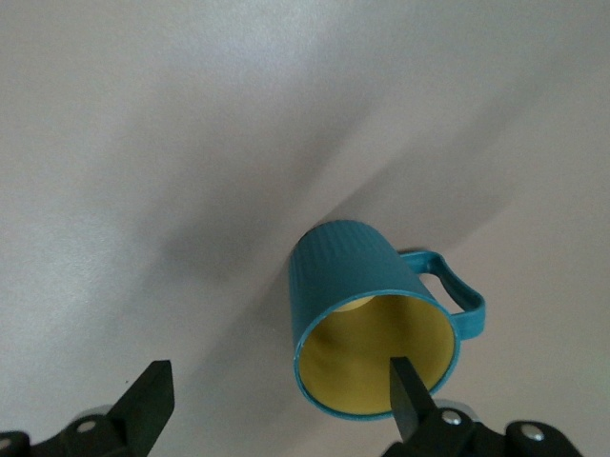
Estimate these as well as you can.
**Please tell me the depth of the cup at (357,276) as seen from the camera. Give it in m. Return JSON.**
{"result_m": 0.182}

**Measured from the camera, is pixel (532,400) farther than pixel (295,63)? Return JSON.**
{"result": true}

**Is pixel (315,112) more remote from the camera than pixel (145,307)? Return JSON.**
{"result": false}

